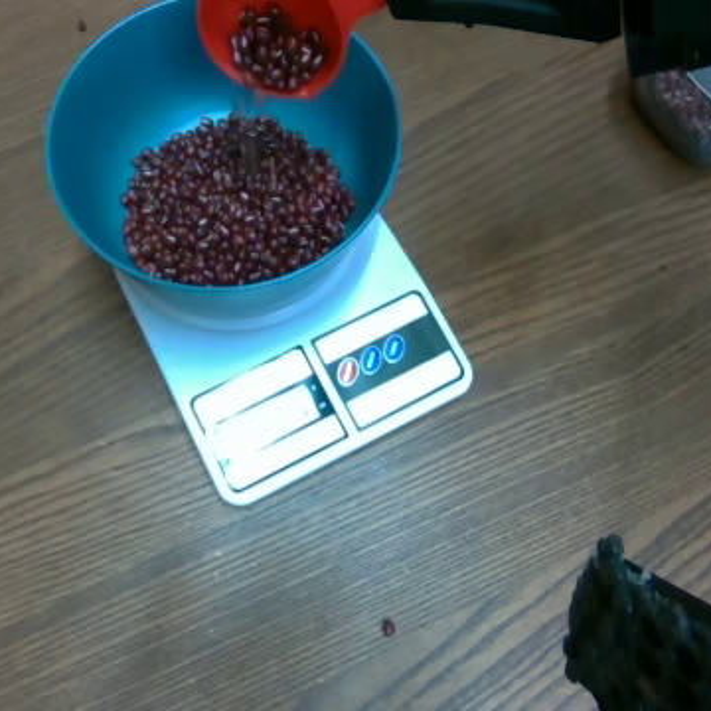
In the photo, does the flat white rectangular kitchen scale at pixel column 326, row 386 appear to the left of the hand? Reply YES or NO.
NO

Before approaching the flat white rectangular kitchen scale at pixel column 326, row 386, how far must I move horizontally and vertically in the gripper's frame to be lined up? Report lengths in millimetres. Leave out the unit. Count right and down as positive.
[26, 94]

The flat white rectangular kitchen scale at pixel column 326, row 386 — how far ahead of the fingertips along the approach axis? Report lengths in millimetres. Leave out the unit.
234

